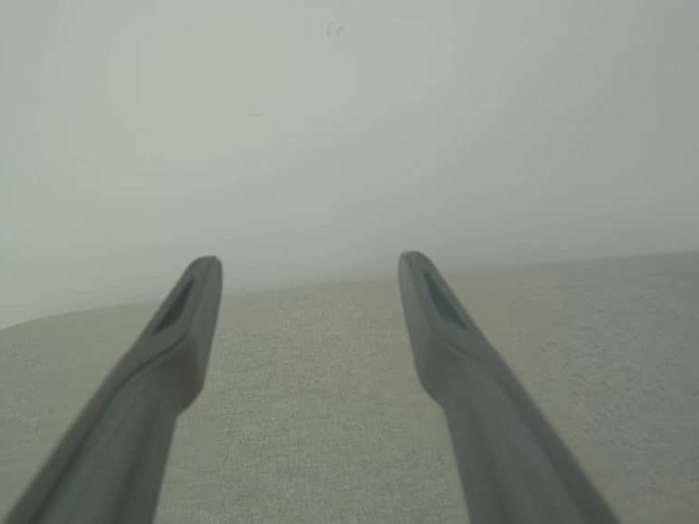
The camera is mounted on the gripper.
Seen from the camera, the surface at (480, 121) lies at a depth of 58.7 centimeters.
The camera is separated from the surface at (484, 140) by 59.9 centimeters.
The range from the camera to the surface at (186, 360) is 8.1 centimeters.
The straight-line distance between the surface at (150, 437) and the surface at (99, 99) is 57.5 centimeters.
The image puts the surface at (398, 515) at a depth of 24.0 centimeters.
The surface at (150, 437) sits 7.0 centimeters from the camera.
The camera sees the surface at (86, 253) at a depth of 61.5 centimeters.
